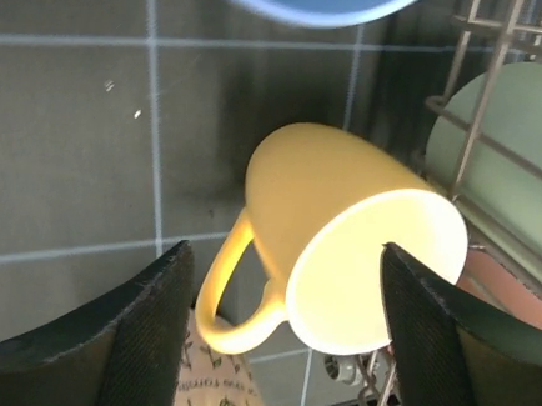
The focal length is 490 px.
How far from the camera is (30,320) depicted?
275mm

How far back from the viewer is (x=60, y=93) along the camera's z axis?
22.2 centimetres

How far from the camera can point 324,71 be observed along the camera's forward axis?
0.26 m

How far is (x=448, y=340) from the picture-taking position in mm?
80

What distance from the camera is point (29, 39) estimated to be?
0.684 ft

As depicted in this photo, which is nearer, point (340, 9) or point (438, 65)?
point (340, 9)

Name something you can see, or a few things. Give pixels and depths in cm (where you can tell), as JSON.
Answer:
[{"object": "yellow mug", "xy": [327, 231]}, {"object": "mat", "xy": [21, 144], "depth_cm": 22.8}]

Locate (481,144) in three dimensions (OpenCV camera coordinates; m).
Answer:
(0.089, -0.025, 0.202)

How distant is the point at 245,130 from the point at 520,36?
6.74 inches

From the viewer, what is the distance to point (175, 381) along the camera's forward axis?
11.9 cm

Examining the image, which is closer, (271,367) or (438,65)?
(438,65)

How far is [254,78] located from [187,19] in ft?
0.14

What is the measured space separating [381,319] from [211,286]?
3.05 inches

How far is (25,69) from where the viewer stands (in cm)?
21.3

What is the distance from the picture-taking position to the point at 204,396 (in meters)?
0.24

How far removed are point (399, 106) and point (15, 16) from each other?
0.639 ft

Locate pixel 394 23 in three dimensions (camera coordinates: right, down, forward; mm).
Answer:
(65, -94, 252)
